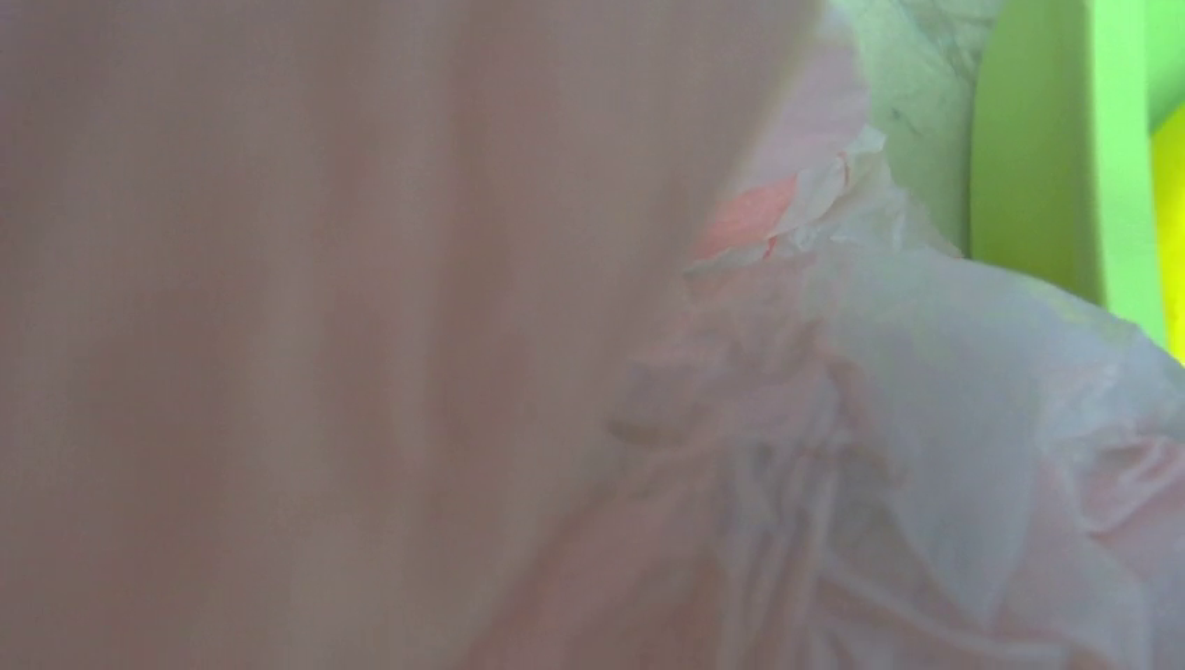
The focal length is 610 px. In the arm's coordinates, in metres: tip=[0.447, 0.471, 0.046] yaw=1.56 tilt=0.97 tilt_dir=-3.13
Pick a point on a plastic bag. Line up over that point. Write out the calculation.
Plastic bag: pixel (895, 425)
Going straight down, the gripper lands at: (596, 450)
Offset right in the image ≈ 0.044 m
Offset up in the image ≈ 0.004 m
Image right, in the arm's axes = (cos(yaw), sin(yaw)) = (cos(1.56), sin(1.56)) = (0.011, 1.000)
Image up, in the arm's axes = (-sin(yaw), cos(yaw)) = (-1.000, 0.011)
Move = offset right × image right + offset up × image up = 0.044 × (0.011, 1.000) + 0.004 × (-1.000, 0.011) = (-0.004, 0.044) m
New position = tip + move = (0.447, 0.471) + (-0.004, 0.044) = (0.443, 0.515) m
Distance to move = √((-0.004)² + 0.044²) = 0.044 m
Lined up to begin with (within 0.02 m)? 0.044 ≥ 0.02, so no
